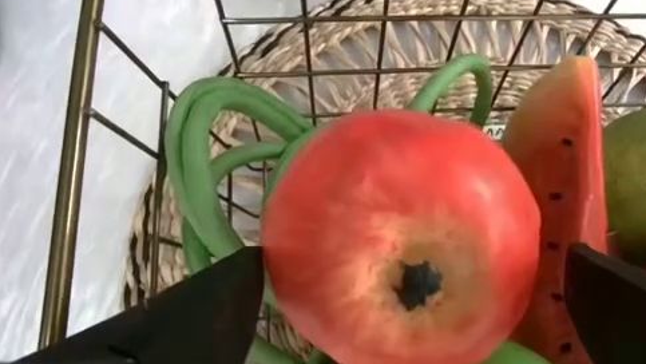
Starting at the red apple seen at (404, 258) in the picture, which horizontal direction leads toward the watermelon slice seen at (565, 186), left or right? Answer: right
Splitting the picture with one vertical line so the red apple seen at (404, 258) and the watermelon slice seen at (565, 186) land on different sides, which side gets the red apple seen at (404, 258): right or left? Answer: left
Using a depth slice that isolates whichever of the red apple seen at (404, 258) and the watermelon slice seen at (565, 186) is nearer, would the slice exclude the watermelon slice seen at (565, 186)? Answer: yes
